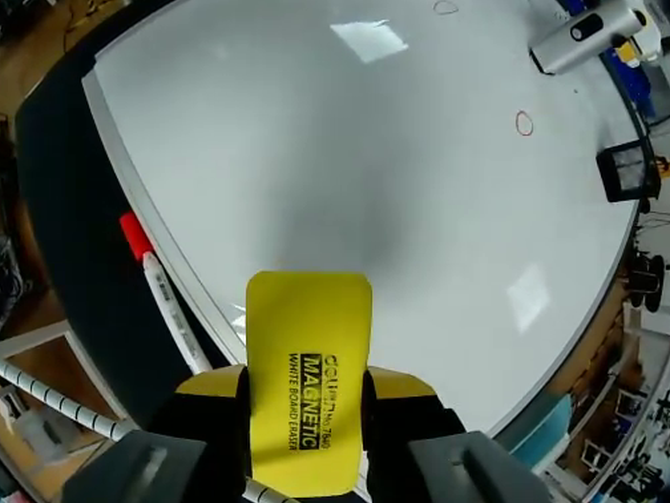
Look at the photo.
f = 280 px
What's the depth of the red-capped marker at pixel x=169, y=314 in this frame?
17.4 centimetres.
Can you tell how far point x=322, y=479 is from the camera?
8.5 centimetres.
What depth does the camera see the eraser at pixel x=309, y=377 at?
8.9 centimetres.
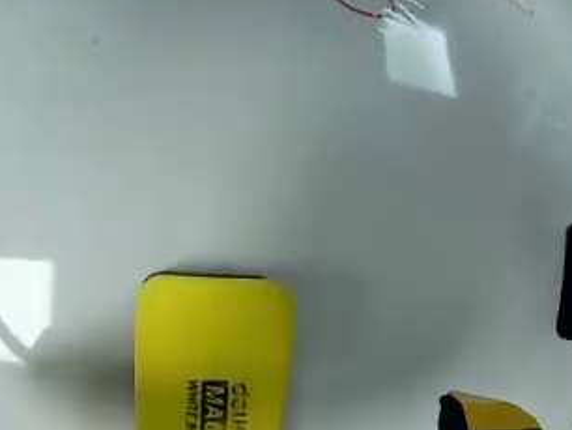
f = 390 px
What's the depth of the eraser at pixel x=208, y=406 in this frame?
11.1 centimetres.
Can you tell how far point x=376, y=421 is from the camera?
15.4 centimetres.
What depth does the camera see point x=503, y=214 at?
18.6 centimetres.
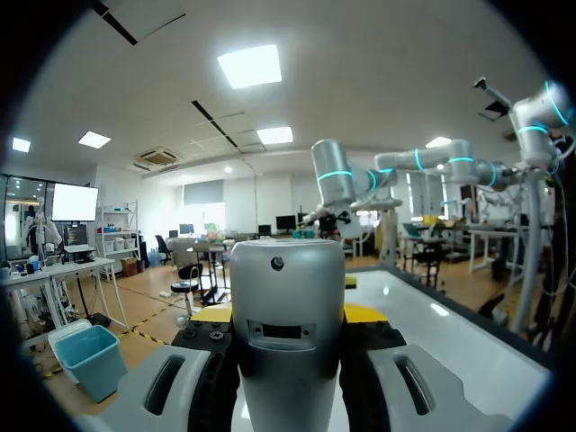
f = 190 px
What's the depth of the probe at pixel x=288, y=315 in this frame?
6.7 centimetres.
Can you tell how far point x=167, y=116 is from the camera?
201.3 centimetres.
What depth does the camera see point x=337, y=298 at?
7.4 centimetres.
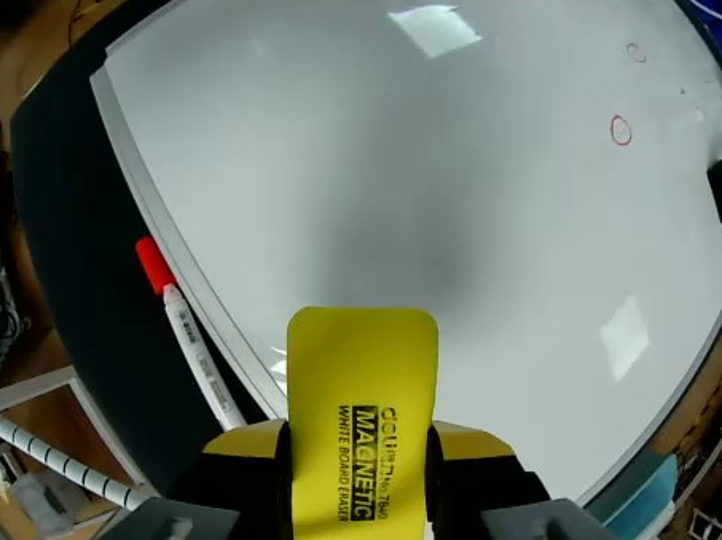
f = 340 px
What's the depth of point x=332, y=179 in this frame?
19.6 centimetres.
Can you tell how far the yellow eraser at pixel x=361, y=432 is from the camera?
8.7 centimetres.
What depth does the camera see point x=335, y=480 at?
8.5 centimetres.
